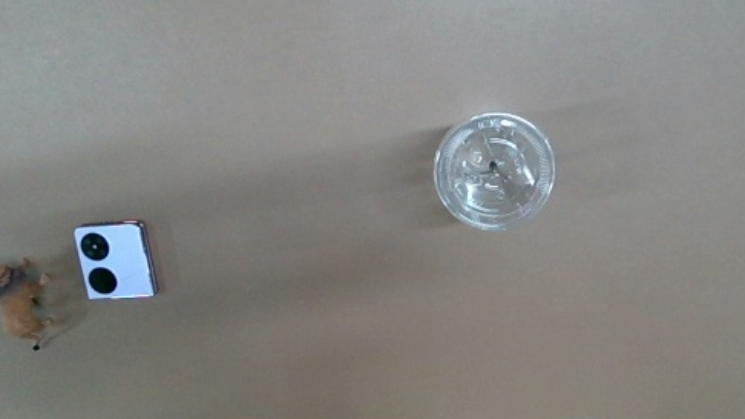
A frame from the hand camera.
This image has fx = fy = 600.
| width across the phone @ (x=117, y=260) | 8 centimeters |
